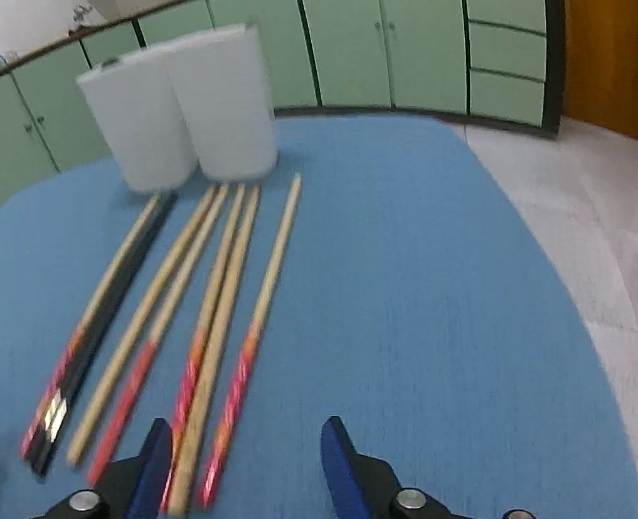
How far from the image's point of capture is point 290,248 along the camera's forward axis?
0.750ft

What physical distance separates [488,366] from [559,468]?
0.056 metres

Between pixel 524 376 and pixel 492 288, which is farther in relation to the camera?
pixel 492 288

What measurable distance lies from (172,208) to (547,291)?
263 mm

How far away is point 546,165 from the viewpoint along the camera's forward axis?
135.6cm

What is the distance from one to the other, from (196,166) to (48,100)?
1489mm

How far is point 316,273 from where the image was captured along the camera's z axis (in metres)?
0.208

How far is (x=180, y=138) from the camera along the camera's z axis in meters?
0.294

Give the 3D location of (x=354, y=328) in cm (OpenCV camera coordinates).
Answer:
(1.7, 3.1, 17.7)

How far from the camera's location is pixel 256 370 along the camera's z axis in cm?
16.3

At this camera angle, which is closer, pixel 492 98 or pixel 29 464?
pixel 29 464

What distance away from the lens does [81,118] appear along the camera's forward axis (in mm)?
1449

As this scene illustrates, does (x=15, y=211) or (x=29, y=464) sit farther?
(x=15, y=211)

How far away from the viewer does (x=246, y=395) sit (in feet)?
0.501

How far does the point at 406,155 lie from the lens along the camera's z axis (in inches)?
12.37

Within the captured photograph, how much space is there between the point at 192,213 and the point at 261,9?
1.733 meters

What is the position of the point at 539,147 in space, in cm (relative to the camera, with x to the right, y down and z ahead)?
(100.8, -53.5, 148.8)
